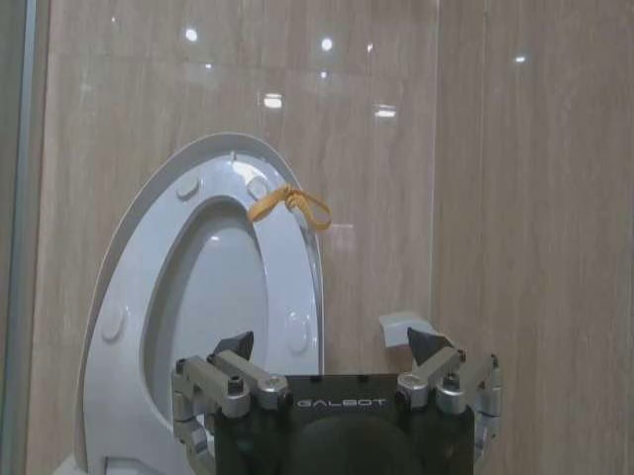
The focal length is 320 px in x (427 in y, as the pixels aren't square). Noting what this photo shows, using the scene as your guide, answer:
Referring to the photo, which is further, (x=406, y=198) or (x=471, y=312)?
(x=406, y=198)

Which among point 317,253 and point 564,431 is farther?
point 317,253

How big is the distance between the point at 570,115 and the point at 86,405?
0.757 m

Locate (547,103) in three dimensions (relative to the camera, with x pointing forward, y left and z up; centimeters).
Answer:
(43.9, -31.6, 14.4)

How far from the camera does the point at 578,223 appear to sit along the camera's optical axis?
37.2cm

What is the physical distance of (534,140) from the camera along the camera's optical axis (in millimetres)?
460

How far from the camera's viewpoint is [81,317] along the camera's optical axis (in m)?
0.818

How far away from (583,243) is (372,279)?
51.1 cm

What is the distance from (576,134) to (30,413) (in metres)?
1.186

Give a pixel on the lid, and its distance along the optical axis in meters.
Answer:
(130, 297), 0.535 meters

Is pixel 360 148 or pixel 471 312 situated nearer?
pixel 471 312

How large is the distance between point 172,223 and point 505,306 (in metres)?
0.574

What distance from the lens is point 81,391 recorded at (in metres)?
0.505

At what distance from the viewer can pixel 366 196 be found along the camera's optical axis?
85.8 centimetres

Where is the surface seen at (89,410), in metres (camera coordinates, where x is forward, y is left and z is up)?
(0.500, 0.362, -0.199)

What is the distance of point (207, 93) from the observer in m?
0.872

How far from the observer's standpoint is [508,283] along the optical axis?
0.500m

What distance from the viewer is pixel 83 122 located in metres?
0.862
